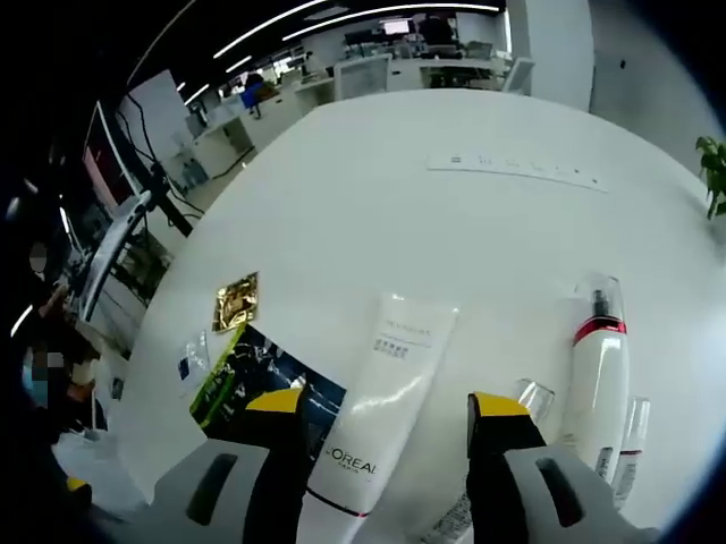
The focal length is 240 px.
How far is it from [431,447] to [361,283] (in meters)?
0.144

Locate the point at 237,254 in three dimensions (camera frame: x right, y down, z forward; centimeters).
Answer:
(-18.7, -3.9, 28.2)

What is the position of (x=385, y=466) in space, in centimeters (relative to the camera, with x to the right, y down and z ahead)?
(0.5, 10.6, 10.9)

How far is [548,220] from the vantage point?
20.6cm

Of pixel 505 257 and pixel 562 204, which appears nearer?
pixel 505 257

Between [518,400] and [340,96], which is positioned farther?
[340,96]

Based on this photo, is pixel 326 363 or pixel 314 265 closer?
pixel 326 363

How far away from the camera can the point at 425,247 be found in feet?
0.717

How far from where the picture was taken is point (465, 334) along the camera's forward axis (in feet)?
0.544

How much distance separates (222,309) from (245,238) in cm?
11.5

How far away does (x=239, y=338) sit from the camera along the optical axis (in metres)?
0.203

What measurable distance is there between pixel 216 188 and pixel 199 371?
10.896 ft

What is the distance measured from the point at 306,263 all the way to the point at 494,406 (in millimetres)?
212

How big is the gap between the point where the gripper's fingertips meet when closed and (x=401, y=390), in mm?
26

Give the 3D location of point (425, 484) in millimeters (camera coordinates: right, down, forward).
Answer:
(32, 131, 113)

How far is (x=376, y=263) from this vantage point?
221 millimetres

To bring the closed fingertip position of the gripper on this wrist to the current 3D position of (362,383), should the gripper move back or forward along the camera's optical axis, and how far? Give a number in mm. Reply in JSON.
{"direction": "forward", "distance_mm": 27}

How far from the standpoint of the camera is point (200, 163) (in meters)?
2.408

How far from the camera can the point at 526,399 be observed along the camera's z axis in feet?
0.413

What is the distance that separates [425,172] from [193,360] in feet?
1.211

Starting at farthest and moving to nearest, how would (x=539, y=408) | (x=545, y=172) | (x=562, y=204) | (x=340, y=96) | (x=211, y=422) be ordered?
(x=340, y=96) → (x=545, y=172) → (x=562, y=204) → (x=211, y=422) → (x=539, y=408)

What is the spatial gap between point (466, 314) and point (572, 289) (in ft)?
0.349

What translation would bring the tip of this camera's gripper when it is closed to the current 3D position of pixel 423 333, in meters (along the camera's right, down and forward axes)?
(0.024, -0.018, 0.045)

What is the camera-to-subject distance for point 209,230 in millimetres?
351

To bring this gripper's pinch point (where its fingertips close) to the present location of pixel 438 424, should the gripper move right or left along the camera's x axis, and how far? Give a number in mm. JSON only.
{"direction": "right", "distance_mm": 30}

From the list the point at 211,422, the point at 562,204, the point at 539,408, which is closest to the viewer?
the point at 539,408

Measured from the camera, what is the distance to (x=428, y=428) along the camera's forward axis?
135 millimetres
